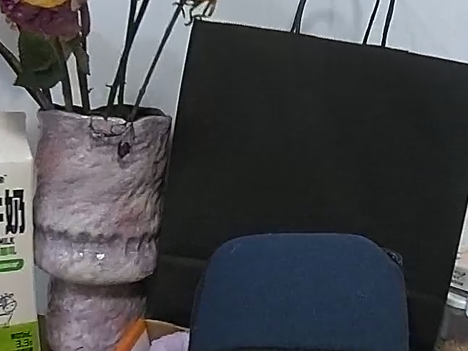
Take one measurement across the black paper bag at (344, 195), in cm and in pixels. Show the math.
True span ≈ 25.0 cm
Opposite edges: (169, 167), (464, 215)
Span in pixels = √((464 − 169)² + (215 − 167)²) = 299 px
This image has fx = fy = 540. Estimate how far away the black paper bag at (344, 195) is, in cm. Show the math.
Depth = focal length × true span / span in pixels = 540 × 25.0 / 299 = 45.2 cm
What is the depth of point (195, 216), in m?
0.45
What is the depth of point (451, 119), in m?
0.42
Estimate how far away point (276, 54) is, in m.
0.42
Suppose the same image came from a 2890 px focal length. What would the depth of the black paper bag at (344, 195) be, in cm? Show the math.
Depth = focal length × true span / span in pixels = 2890 × 25.0 / 299 = 241.6 cm
